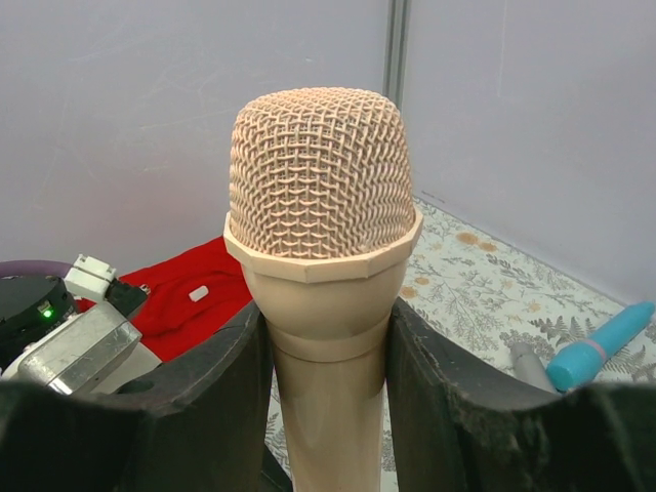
Operator: Is pixel (623, 292) or is pixel (433, 93) the farther one from the camera?
Robot: pixel (433, 93)
Operator: What's the depth of pixel (503, 351) in this frame? (in metres) A rough figure will do.
Robot: 0.57
Operator: Depth order question: does pixel (645, 194) come after pixel (417, 409) going away from the camera? Reply YES or NO.
Robot: YES
Operator: Find the depth of pixel (135, 200). (in metres) A rough figure will do.
Robot: 0.70
Operator: What's the depth to pixel (99, 210)? (in metres) A rough figure will do.
Robot: 0.67
Operator: Could you tell me how far apart pixel (503, 351) and pixel (135, 200) really are? (in metres) A rough figure will do.
Robot: 0.58
Operator: How far is pixel (417, 409) from pixel (433, 93)? (in metres) A rough figure will do.
Robot: 0.83
Operator: Compute the norm of the vector from pixel (99, 210) to pixel (645, 194). (in metres) A rough figure will do.
Robot: 0.78
